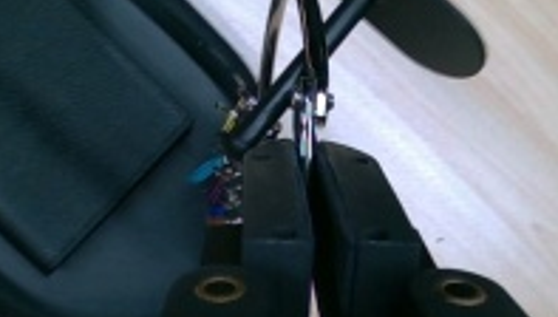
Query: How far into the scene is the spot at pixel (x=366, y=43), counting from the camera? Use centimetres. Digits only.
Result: 31.6
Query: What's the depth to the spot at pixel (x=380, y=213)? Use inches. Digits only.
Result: 3.4
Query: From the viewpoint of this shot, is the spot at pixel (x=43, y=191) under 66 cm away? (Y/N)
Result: Y
